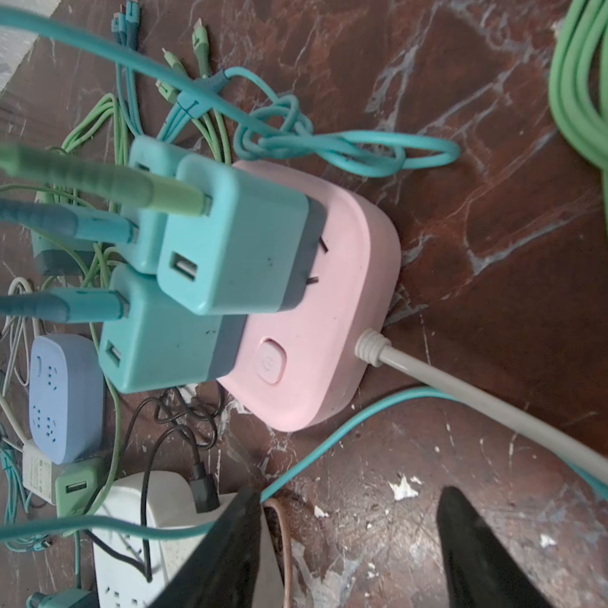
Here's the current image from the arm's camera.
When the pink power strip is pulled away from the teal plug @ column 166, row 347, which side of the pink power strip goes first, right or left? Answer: right
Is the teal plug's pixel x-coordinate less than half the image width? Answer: yes
